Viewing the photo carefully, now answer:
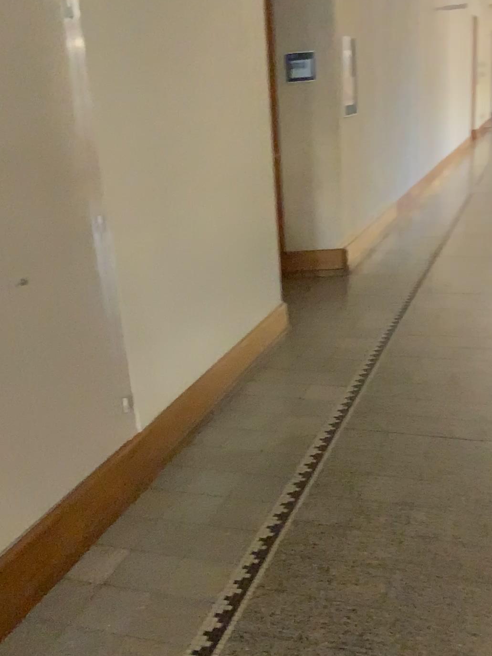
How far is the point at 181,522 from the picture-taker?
2.79 metres

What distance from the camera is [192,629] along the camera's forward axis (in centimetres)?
220

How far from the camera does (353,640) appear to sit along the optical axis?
2.12 m

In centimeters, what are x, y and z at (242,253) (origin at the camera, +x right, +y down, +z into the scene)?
(-2, -39, 401)

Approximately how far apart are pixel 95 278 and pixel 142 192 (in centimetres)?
46

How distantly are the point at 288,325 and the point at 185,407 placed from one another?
1678mm

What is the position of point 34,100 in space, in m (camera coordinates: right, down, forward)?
(-0.64, -0.69, 2.34)

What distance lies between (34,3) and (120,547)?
5.85 ft

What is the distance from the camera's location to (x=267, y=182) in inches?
170

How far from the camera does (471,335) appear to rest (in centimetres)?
450

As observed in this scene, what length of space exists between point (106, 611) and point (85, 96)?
1674 millimetres

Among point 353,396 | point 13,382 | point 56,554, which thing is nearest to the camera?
point 13,382

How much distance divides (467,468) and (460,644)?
104 cm

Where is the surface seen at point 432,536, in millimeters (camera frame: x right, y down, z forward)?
(641, 718, 2582)

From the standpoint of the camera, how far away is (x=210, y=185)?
3609 mm

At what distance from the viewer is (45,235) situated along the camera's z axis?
7.94 ft

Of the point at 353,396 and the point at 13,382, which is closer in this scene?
the point at 13,382

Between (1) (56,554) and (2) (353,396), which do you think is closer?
(1) (56,554)

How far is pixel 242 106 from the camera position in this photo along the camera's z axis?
3.95 meters

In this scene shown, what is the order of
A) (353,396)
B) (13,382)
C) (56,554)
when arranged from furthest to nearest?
(353,396) → (56,554) → (13,382)

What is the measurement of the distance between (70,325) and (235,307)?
4.85 feet

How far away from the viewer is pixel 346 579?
7.87 feet
